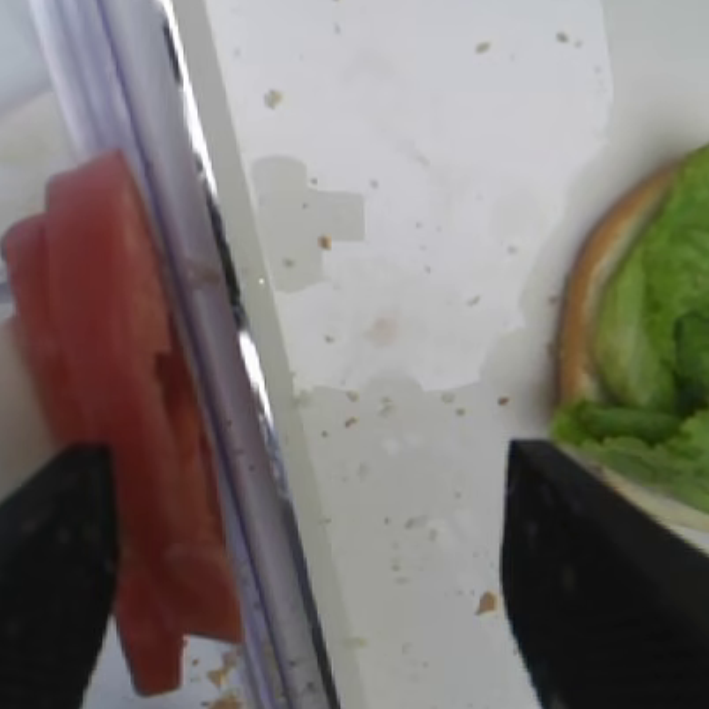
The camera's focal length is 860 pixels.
Input: Along the approach axis only, how far from the fingertips to the upright red tomato slices at pixel column 119, row 436?
Output: Approx. 0.9 cm
Input: Give the lateral move that would center the gripper on the upright red tomato slices at pixel column 119, row 436.
Output: Left by 2.8 cm
Input: My hand camera: how far up or down to the upright red tomato slices at pixel column 119, row 436 from my aim?
Output: Up by 0.6 cm
